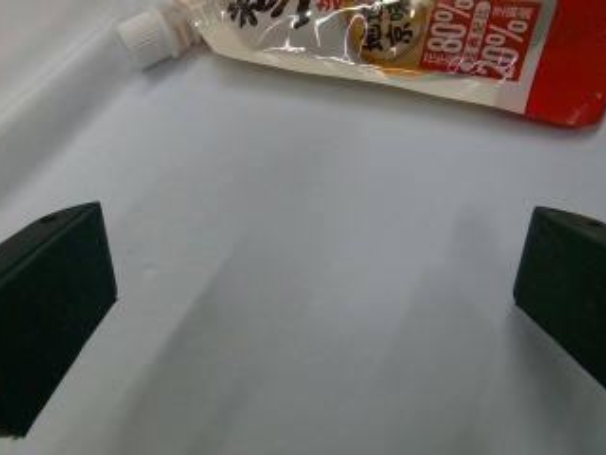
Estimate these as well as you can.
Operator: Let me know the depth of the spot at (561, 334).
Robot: approximately 7.9 cm
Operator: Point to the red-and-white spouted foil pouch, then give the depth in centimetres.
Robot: (413, 48), 13.3 cm
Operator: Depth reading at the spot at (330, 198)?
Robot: approximately 12.8 cm
